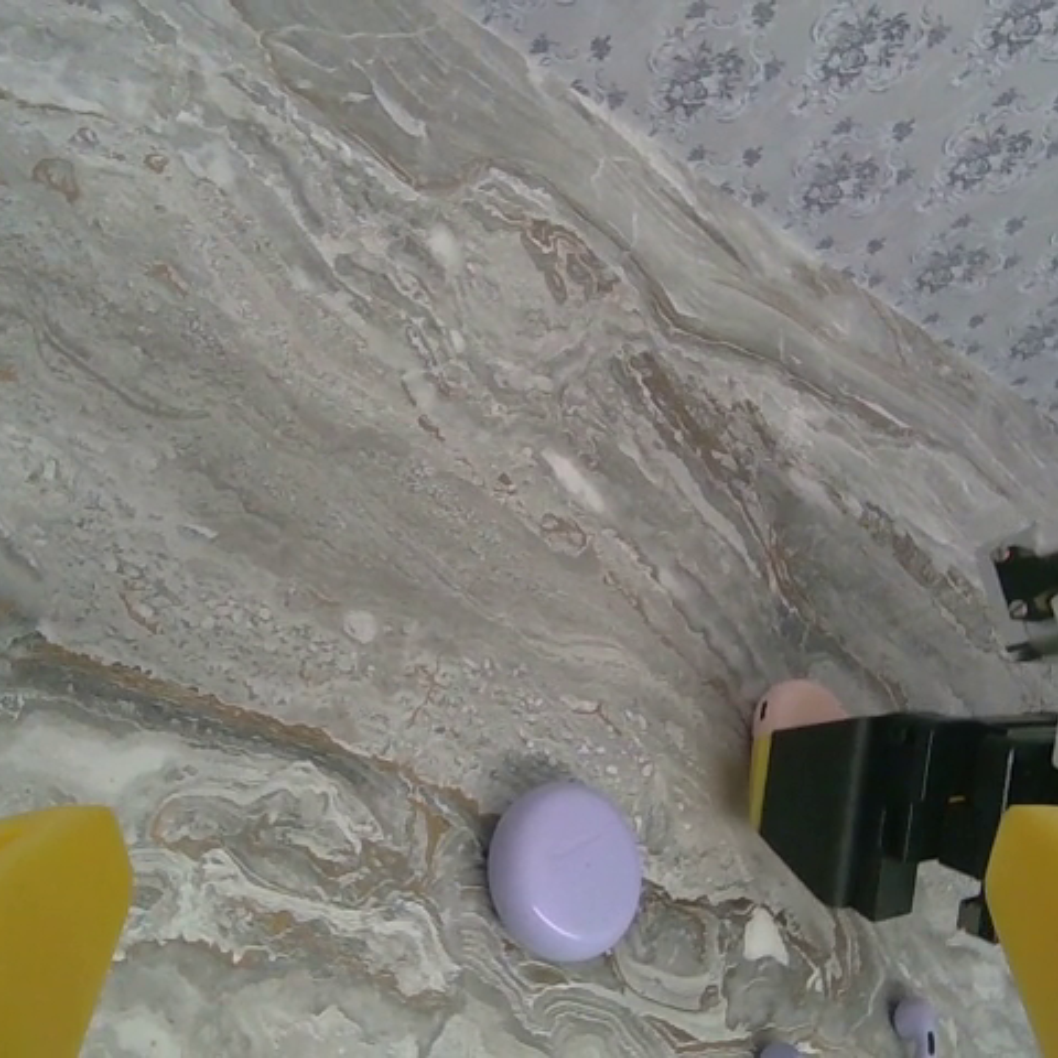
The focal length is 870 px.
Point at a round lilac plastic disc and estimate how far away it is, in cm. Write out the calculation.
Pixel: (567, 867)
Opposite edges: (565, 783), (565, 962)
Size in pixels = 962 - 783 = 179 px
Real size: about 4.9 cm
Distance from the camera = focal length * real size / size in pixels = 870 * 4.9 / 179 = 23.8 cm
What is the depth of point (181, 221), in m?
0.286
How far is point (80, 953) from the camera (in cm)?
8.4
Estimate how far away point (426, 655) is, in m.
0.272
